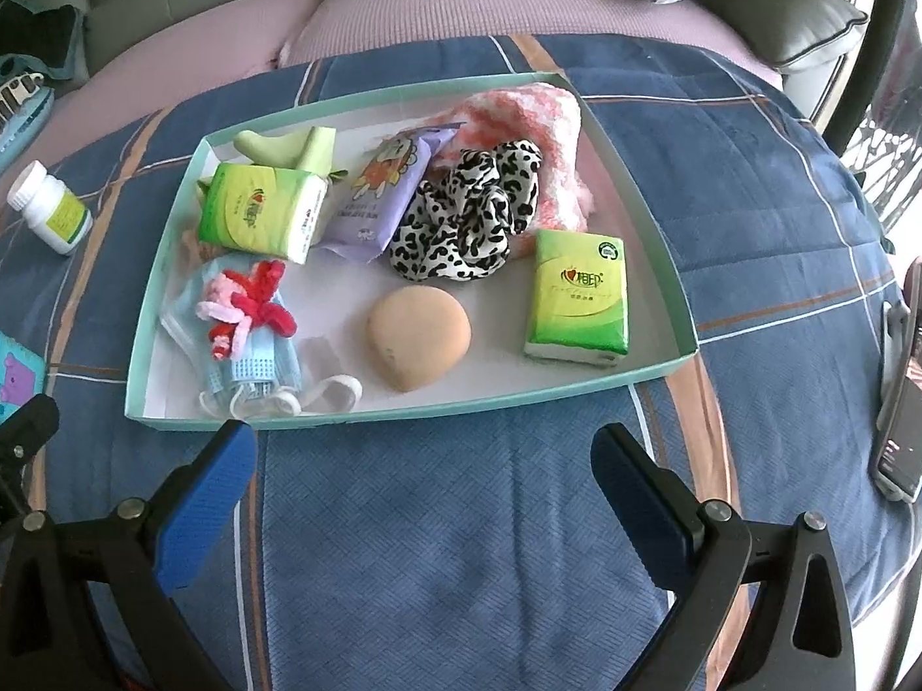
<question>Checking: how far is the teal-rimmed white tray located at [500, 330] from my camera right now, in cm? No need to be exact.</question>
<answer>The camera is 19 centimeters from the teal-rimmed white tray located at [500, 330].</answer>
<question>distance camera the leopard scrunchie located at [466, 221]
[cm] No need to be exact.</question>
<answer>19 centimeters from the camera.</answer>
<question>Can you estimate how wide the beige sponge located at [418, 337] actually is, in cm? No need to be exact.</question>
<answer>The beige sponge located at [418, 337]: about 5 centimeters.</answer>
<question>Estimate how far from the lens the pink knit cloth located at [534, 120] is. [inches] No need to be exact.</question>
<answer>The pink knit cloth located at [534, 120] sits about 8 inches away.</answer>
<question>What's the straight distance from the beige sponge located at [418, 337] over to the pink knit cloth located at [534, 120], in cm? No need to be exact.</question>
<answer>Somewhere around 13 centimeters.</answer>
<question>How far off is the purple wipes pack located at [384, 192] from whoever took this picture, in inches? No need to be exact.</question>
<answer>It's roughly 8 inches from the lens.</answer>
